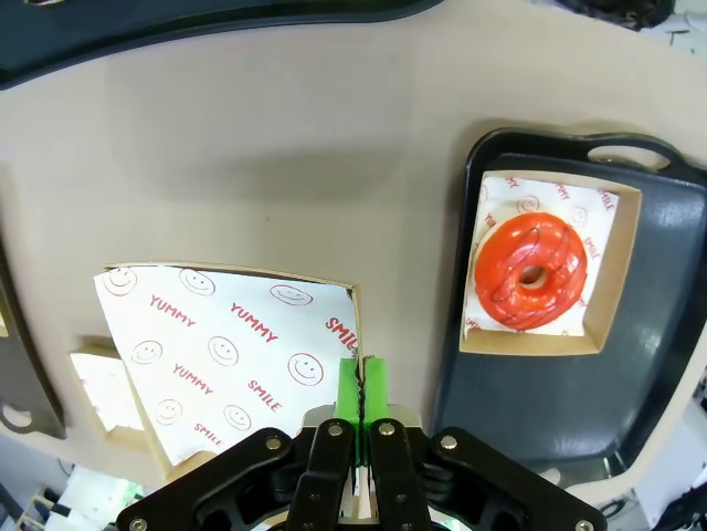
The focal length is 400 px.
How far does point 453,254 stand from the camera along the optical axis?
317 mm

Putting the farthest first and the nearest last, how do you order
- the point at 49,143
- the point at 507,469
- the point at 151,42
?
the point at 49,143 → the point at 151,42 → the point at 507,469

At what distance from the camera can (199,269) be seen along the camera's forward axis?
156 mm

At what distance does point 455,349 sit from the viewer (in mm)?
339

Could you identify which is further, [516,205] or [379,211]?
[379,211]

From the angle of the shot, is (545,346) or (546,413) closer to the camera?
(545,346)

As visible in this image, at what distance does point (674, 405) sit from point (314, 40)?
0.569m

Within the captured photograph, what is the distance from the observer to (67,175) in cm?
30.4

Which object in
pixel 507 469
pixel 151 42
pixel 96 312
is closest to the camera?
pixel 507 469

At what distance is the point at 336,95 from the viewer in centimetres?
27.1

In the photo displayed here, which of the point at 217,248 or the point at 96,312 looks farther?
the point at 96,312

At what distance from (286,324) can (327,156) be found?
0.173 meters

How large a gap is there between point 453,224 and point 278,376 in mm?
197

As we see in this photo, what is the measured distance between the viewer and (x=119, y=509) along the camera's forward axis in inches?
24.89

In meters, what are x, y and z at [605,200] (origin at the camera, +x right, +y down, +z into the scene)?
(0.199, -0.059, 0.271)

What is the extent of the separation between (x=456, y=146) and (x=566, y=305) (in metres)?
0.150

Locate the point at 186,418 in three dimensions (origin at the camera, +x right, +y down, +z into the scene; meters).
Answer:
(-0.086, 0.073, 0.185)

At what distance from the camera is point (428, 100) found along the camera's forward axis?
0.268 metres

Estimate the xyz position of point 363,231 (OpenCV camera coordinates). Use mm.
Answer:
(8, -34, 313)

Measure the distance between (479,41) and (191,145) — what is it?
0.234 metres

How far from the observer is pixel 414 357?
36.0cm

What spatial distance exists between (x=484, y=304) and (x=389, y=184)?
11.5cm

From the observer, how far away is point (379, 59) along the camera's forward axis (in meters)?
0.258
